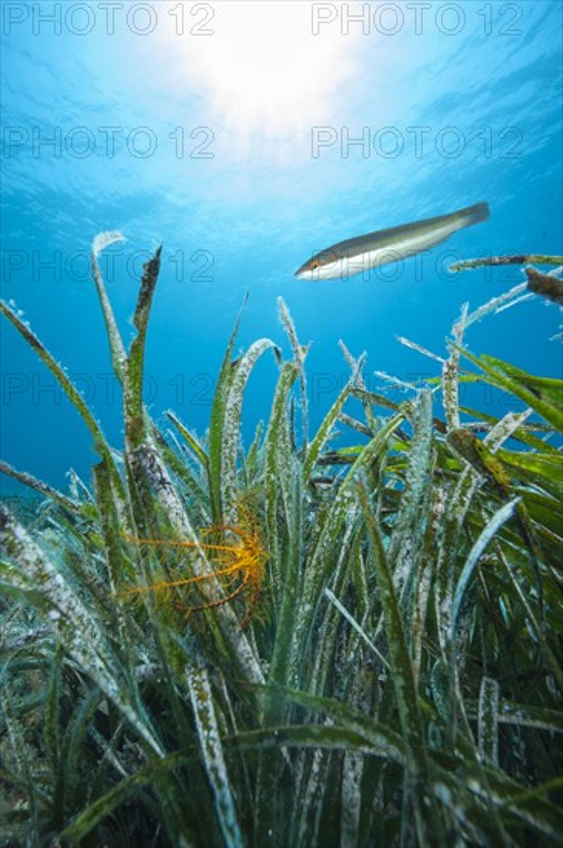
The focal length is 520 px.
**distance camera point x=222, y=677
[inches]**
5.7 inches

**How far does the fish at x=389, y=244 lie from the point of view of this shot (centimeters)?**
40.9 centimeters

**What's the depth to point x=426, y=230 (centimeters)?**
40.6 centimeters

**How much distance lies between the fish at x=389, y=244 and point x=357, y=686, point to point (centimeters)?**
34.3 centimeters

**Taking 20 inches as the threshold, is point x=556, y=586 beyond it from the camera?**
no

